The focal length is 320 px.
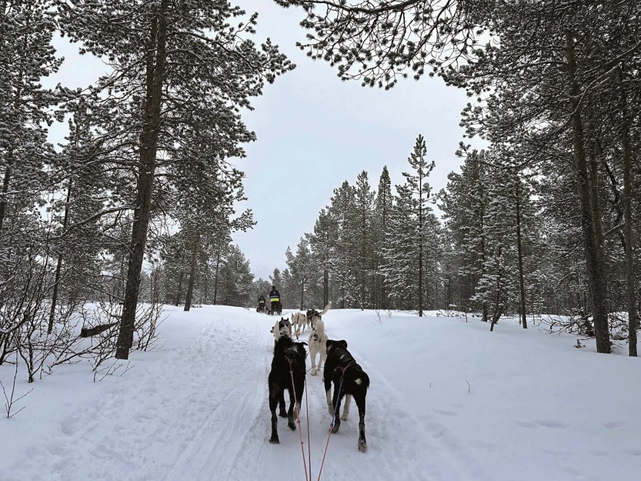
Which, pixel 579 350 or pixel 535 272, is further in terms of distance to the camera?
pixel 535 272

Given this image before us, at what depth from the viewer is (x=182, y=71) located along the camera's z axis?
27.0 feet

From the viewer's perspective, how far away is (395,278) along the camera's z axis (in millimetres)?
30656

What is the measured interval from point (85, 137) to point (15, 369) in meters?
4.97

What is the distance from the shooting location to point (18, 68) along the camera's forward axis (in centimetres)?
797

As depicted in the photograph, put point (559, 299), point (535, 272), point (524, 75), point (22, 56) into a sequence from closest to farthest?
point (524, 75)
point (22, 56)
point (535, 272)
point (559, 299)

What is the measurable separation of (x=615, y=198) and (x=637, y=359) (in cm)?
507

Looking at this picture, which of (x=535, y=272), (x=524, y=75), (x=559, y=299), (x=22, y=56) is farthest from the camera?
(x=559, y=299)

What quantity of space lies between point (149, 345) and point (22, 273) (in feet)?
12.6

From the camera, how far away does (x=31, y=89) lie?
7956 mm

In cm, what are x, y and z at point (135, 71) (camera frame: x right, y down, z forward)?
(-459, -417, 771)

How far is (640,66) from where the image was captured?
4653mm

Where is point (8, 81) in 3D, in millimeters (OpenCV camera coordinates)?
(-7840, -3991, 7808)

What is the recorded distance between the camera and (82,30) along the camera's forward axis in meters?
6.61

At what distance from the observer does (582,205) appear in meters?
8.25

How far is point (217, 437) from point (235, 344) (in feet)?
22.4

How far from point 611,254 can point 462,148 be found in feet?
37.3

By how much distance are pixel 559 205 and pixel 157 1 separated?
12.2m

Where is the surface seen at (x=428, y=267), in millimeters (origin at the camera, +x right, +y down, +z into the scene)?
(11100, 2753, 32839)

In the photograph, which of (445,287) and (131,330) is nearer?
(131,330)

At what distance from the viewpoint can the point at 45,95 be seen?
21.7ft

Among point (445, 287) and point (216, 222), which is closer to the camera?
point (216, 222)

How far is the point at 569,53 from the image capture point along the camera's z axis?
7199mm
